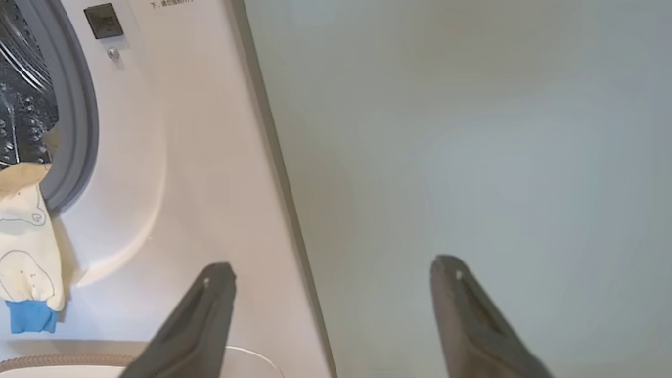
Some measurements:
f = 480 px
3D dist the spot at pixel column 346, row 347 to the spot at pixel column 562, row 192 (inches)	10
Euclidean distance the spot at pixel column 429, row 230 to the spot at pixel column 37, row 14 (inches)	13
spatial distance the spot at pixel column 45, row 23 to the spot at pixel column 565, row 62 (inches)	14
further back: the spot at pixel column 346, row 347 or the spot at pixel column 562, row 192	spot at pixel column 346, row 347
